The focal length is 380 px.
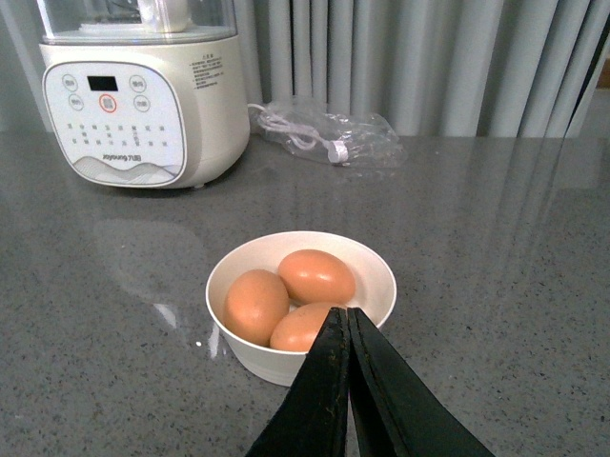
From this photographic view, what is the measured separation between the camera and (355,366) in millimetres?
78

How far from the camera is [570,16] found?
1.831 feet

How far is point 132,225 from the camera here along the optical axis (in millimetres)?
398

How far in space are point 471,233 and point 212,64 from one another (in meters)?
0.321

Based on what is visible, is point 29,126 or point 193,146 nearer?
point 193,146

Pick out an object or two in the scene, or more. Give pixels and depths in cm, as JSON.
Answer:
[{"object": "white bowl", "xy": [249, 357], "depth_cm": 20.8}]

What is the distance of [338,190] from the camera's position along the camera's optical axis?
46.8 centimetres

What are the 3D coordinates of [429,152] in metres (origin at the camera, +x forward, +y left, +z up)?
(0.588, -0.191, 0.125)

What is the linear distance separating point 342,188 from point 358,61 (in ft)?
0.876

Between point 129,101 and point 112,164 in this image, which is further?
point 112,164

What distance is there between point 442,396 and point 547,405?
2.29 inches

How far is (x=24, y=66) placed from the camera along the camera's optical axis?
0.622 metres

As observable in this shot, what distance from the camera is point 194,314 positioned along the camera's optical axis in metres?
0.280

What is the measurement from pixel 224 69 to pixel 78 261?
0.252 meters

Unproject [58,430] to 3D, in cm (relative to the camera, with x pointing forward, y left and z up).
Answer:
(20.4, 13.4, -10.7)

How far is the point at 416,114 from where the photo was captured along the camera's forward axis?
66.1 cm

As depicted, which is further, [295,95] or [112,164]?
[295,95]

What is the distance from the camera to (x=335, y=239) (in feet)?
0.920
